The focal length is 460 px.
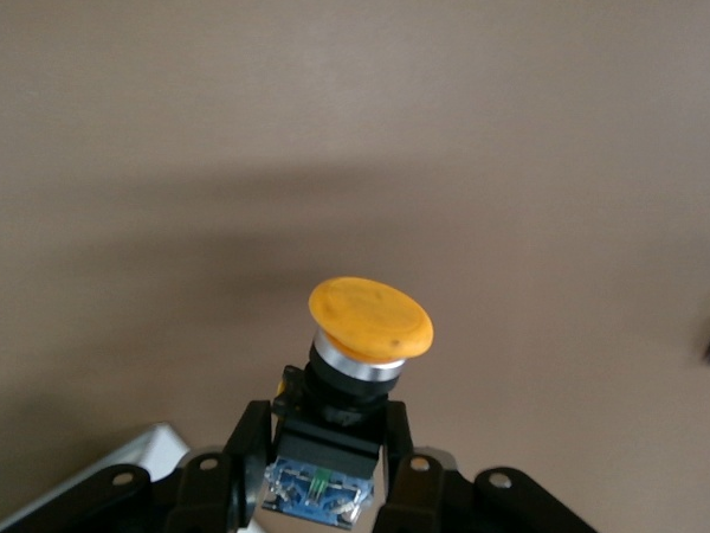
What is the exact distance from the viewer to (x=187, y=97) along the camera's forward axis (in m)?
0.396

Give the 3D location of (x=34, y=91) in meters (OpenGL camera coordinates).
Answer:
(-0.270, 0.148, -0.384)

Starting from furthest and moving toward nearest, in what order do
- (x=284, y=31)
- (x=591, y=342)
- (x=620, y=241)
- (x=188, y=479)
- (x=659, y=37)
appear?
1. (x=591, y=342)
2. (x=620, y=241)
3. (x=659, y=37)
4. (x=284, y=31)
5. (x=188, y=479)

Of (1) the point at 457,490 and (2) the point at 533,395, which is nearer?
(1) the point at 457,490

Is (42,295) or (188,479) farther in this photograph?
(42,295)

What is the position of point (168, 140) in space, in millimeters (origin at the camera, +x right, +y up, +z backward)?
(-165, 112, -405)

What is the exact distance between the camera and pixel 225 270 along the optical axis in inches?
17.54

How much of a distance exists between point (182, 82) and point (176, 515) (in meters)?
0.382

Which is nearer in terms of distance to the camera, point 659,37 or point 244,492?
point 244,492

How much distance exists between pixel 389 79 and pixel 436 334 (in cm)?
25.8

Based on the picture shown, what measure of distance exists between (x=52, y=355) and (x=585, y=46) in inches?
23.24

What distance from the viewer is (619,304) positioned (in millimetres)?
496

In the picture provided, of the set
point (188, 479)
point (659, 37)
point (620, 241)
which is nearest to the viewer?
point (188, 479)

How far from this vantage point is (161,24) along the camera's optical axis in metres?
0.378

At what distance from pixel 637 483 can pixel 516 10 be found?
57.7cm

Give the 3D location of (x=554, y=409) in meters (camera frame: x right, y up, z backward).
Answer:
(0.233, -0.166, -0.530)

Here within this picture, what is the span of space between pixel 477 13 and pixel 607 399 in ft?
1.460

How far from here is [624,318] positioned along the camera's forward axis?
0.502m

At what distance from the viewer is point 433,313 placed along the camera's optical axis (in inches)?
18.85

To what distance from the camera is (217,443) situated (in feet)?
1.652

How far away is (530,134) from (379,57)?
6.32 inches

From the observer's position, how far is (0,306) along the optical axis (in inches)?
17.19

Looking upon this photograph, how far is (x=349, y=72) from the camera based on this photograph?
1.318 ft
